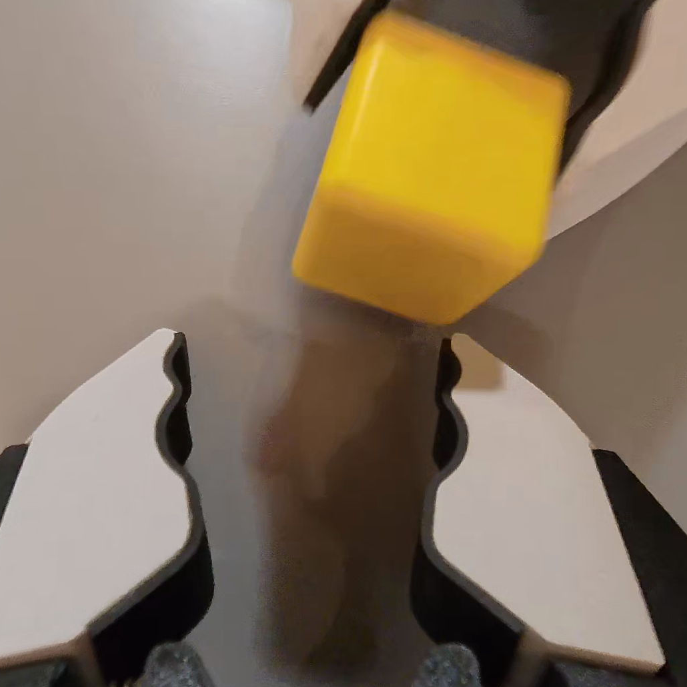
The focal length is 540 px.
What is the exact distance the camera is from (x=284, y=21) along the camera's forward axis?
0.603 ft

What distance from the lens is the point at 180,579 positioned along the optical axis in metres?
0.067

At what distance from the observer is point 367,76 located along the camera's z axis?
0.319 feet

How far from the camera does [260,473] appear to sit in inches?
5.54

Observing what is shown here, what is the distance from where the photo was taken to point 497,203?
0.312 feet

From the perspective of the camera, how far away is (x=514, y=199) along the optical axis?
0.096 meters

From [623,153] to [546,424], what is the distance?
2.06 inches

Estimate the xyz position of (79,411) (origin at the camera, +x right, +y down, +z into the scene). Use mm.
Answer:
(-48, 13, 95)

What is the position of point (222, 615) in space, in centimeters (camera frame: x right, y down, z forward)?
(-3.0, 6.8, 12.8)

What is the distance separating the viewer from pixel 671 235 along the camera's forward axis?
201 millimetres

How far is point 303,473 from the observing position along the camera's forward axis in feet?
0.472

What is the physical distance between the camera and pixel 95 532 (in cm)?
7.2

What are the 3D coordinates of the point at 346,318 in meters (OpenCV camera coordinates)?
(0.000, -0.007, 0.160)
